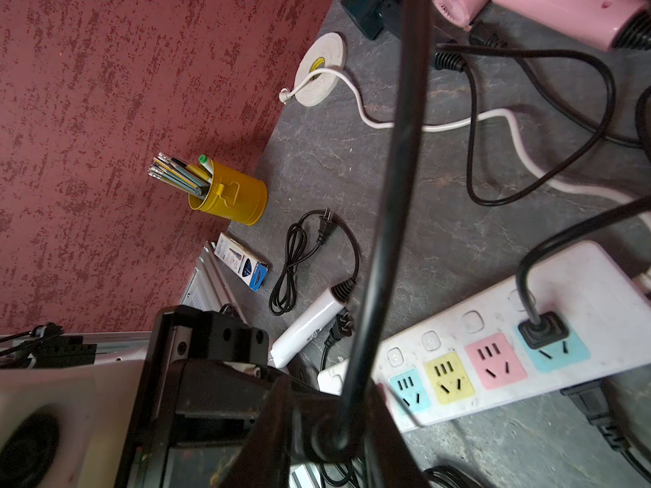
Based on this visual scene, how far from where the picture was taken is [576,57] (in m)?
0.25

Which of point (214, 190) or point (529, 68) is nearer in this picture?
point (529, 68)

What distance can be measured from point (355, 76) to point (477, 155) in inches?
9.74

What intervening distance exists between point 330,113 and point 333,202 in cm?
15.3

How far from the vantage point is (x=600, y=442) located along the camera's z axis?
20.3 centimetres

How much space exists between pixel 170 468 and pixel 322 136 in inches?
17.51

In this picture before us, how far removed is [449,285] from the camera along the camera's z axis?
288 millimetres

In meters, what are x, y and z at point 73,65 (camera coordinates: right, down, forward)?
(-0.389, -0.256, 0.414)

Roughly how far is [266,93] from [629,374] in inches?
25.96

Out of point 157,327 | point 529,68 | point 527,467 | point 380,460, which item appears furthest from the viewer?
point 529,68

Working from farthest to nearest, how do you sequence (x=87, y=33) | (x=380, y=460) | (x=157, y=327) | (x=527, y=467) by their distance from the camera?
(x=87, y=33)
(x=527, y=467)
(x=157, y=327)
(x=380, y=460)

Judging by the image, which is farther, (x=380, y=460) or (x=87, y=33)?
(x=87, y=33)

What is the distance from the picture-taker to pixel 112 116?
470mm

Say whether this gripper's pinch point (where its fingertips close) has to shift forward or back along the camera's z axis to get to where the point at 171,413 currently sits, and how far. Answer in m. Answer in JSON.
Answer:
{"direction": "forward", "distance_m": 0.020}

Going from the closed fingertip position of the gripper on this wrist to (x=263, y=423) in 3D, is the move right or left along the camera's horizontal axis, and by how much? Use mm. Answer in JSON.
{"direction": "left", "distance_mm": 17}

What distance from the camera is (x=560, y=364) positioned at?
0.20 m

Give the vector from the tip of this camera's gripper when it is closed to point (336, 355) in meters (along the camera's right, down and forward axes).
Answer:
(0.014, 0.090, 0.275)

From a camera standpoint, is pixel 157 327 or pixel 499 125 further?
pixel 499 125

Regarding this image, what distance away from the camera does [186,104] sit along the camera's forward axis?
20.58 inches

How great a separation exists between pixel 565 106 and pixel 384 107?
20.6 cm

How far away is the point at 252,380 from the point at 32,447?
66 millimetres

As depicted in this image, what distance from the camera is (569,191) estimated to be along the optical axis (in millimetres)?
217

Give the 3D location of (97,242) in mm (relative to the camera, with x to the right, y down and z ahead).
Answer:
(-465, -2, 557)

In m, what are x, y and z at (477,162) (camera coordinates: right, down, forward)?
(0.163, -0.082, 0.292)

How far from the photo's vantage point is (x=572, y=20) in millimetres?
228

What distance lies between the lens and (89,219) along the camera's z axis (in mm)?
528

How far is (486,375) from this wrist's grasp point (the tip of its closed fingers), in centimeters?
19.6
